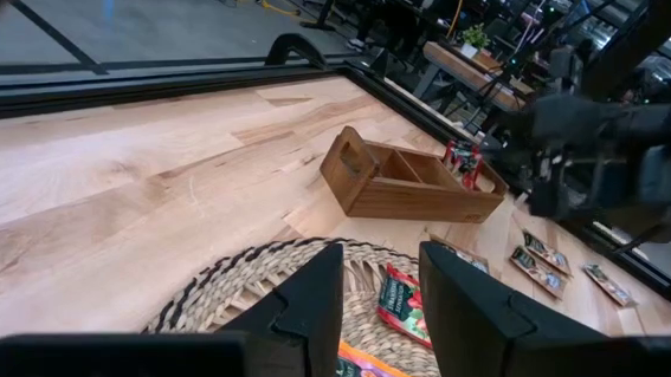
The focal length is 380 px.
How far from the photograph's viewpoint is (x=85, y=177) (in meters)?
0.28

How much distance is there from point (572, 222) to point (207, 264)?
2.176ft

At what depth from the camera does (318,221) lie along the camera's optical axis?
0.36m

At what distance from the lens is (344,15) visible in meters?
4.71

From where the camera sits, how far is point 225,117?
433 mm

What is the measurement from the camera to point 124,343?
0.04 metres

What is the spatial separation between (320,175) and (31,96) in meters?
0.26

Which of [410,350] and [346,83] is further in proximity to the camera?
[346,83]

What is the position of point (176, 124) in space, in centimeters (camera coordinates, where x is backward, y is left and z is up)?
(-38.1, 15.5, 6.2)

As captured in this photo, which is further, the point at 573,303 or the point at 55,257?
the point at 573,303

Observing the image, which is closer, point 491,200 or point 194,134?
point 194,134

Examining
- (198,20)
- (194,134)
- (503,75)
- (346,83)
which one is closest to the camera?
(194,134)

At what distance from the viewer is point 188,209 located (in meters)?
0.30

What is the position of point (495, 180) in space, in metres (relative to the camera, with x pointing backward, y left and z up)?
(-0.515, -0.218, 0.011)

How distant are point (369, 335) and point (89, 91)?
1.012 ft

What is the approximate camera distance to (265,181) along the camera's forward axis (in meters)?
0.37

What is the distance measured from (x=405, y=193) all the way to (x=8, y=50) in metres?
2.15

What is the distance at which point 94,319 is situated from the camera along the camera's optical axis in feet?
0.68

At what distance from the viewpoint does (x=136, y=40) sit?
2.40 m

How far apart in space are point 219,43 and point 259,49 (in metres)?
0.39

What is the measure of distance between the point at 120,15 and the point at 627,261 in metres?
2.99

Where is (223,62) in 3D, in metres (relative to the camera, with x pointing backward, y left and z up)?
(-2.756, 0.795, 0.897)

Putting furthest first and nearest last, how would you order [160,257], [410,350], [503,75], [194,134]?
1. [503,75]
2. [194,134]
3. [410,350]
4. [160,257]
